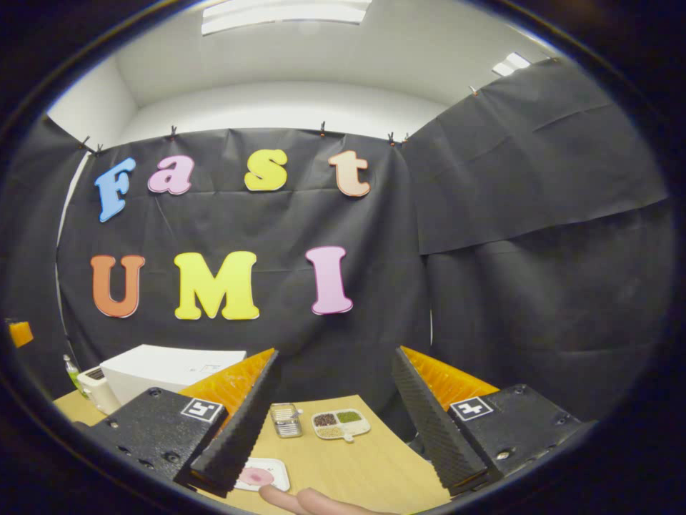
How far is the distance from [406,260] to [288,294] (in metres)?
0.531

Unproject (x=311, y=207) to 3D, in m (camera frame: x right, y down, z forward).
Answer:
(-0.127, -0.239, 0.922)

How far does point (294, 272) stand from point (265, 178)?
1.549ft

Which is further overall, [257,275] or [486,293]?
[257,275]

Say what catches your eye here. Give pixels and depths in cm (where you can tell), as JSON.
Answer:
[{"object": "white appliance", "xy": [98, 385]}, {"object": "small metal container", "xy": [286, 419], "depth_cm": 47.4}, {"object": "table", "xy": [369, 465]}, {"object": "microwave", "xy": [169, 366], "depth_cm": 42.4}]

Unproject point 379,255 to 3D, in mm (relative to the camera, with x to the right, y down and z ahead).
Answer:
(155, -9, 969)

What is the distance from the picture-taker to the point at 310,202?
36.42 inches

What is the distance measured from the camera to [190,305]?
70.6 cm

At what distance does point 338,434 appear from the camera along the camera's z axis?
0.453m

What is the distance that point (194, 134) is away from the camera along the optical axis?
2.541 feet

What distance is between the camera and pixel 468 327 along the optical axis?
0.762 meters

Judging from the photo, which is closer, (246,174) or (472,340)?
(472,340)

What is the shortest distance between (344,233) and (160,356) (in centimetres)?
86.8

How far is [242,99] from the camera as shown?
0.909 meters

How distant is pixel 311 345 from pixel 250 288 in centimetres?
34.7

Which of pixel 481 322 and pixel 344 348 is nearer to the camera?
pixel 481 322

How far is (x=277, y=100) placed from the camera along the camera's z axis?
0.977m

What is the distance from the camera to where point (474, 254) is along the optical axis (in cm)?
75.0
